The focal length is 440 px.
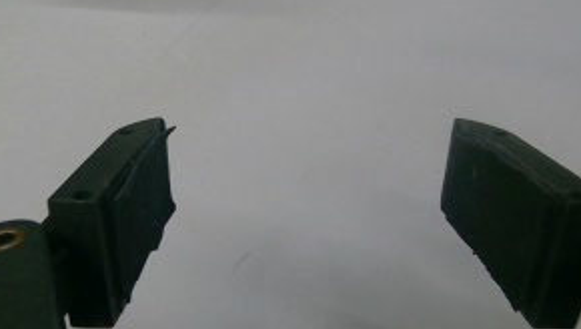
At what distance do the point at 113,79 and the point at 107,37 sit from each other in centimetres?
5.5

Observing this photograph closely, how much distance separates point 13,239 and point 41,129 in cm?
18.1

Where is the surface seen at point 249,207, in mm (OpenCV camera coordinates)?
(-16, 16, 168)

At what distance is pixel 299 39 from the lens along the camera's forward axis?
241 mm

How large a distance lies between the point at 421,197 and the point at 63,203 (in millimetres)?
124

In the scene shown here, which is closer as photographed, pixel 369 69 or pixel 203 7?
pixel 369 69

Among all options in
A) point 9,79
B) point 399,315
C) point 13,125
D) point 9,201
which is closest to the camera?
point 399,315

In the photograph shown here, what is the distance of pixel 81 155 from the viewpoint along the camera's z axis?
0.203 metres

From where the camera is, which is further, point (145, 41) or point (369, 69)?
point (145, 41)

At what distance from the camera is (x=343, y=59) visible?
222mm

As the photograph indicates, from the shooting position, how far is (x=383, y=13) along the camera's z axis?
24.5 centimetres

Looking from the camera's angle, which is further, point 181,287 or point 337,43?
point 337,43

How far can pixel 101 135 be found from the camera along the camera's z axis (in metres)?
0.211

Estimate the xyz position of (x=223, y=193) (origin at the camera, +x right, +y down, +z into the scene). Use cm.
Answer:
(-2.7, 1.1, 17.4)

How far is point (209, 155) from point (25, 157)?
0.317 feet

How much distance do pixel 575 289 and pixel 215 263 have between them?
109 millimetres

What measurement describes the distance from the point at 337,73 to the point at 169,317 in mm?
135

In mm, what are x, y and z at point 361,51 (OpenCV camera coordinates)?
(37, -59, 224)

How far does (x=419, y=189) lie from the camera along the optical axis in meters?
0.162

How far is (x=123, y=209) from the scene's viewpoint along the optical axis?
0.074m

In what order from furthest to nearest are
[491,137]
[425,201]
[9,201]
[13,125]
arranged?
[13,125] → [9,201] → [425,201] → [491,137]

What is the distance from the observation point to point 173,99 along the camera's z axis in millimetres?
222

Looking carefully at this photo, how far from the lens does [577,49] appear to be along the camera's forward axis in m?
0.200
